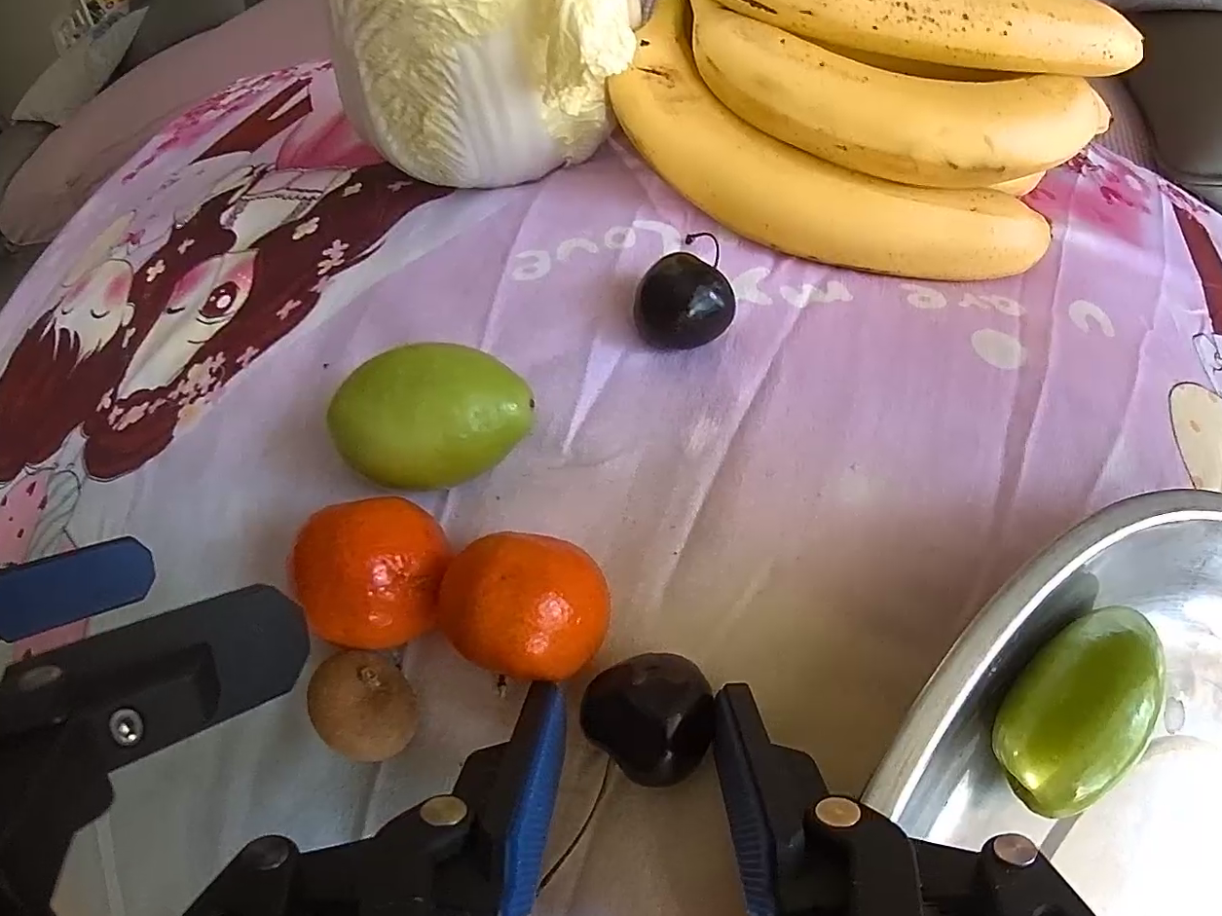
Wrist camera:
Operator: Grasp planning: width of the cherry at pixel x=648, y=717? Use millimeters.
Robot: 28mm
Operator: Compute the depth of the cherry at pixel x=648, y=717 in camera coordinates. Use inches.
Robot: 4.5in
